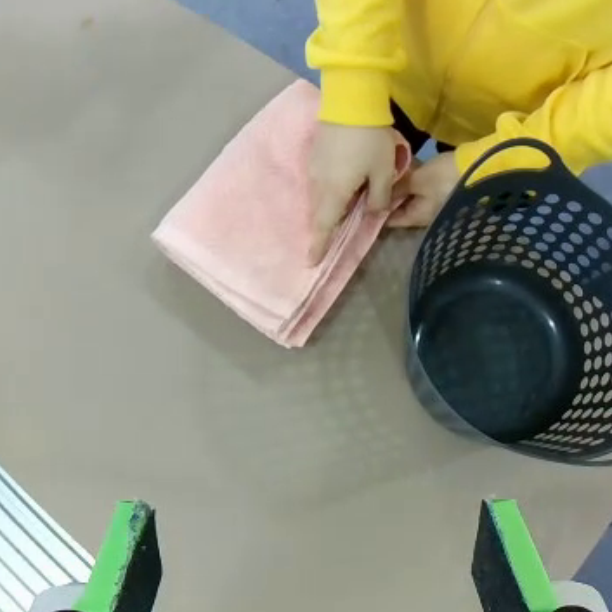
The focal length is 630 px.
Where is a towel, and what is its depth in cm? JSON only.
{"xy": [236, 233], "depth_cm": 64.8}
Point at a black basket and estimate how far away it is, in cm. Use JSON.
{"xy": [541, 319], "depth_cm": 68.5}
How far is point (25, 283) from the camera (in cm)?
71.1
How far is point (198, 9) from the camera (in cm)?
178.6
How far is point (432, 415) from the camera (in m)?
0.662
